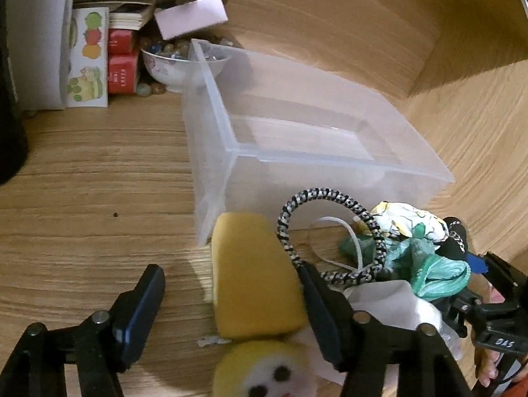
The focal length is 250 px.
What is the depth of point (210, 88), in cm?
12.2
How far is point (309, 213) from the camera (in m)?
0.160
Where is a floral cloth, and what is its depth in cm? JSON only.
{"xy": [407, 220], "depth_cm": 14.8}
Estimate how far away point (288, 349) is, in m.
0.094
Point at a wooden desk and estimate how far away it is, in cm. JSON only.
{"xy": [52, 196], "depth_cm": 14.2}
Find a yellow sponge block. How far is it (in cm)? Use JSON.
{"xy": [252, 279], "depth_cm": 10.9}
